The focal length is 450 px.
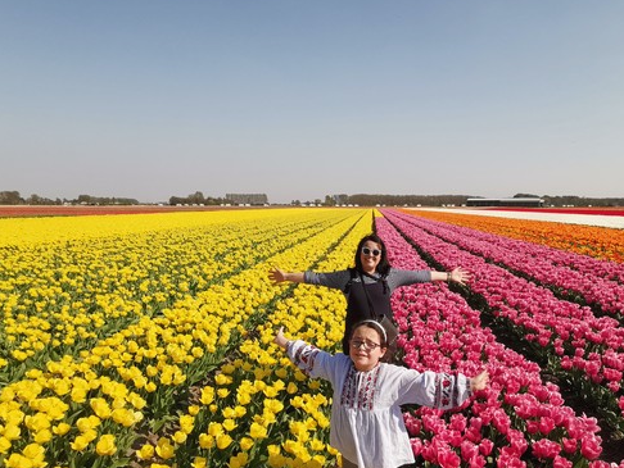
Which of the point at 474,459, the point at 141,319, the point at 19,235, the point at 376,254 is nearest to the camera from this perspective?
the point at 474,459

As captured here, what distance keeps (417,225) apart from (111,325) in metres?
28.3

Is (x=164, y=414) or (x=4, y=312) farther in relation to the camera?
(x=4, y=312)

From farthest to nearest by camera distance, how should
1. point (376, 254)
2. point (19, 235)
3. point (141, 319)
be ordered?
1. point (19, 235)
2. point (141, 319)
3. point (376, 254)

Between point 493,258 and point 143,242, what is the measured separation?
13208mm

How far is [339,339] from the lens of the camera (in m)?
6.33

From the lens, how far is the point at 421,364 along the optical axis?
5.12 m

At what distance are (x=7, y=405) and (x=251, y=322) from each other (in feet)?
14.5

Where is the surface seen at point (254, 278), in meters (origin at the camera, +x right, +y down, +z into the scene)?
(-1.16, 1.01, 9.64)

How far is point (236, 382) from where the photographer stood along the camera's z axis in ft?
16.7

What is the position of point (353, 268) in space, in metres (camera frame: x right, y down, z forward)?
(0.47, 0.40, 4.76)

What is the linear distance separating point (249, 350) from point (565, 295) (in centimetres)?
756

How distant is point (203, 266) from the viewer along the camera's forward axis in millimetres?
12853

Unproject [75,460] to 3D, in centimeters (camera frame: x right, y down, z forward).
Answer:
(-174, 171, 337)

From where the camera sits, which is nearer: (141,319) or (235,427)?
(235,427)

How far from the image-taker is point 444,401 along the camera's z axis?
102 inches

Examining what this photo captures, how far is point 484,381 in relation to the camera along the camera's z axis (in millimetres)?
2507

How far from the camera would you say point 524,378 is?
4193mm

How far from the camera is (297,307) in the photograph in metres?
7.39

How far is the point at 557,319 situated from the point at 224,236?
17.9 m

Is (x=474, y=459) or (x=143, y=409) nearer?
(x=474, y=459)

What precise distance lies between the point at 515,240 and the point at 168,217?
31.1m

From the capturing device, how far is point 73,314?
304 inches
